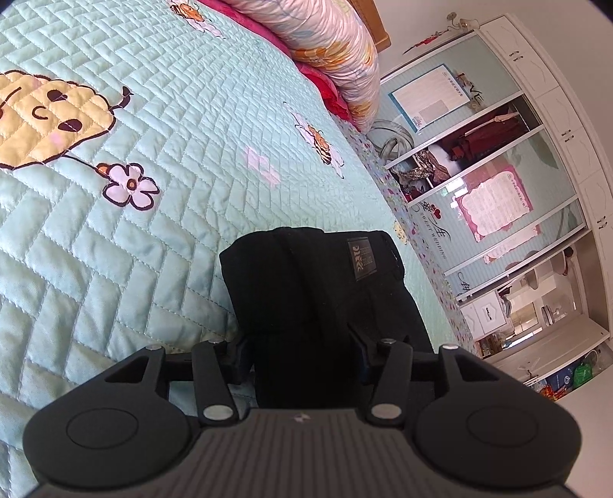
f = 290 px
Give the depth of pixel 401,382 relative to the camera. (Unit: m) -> 0.069 m
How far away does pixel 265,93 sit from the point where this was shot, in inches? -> 14.7 in
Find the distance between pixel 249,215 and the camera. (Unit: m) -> 0.207 m
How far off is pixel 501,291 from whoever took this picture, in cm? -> 209.3 cm
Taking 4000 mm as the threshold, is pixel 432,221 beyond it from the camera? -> No
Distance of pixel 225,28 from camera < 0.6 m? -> Yes
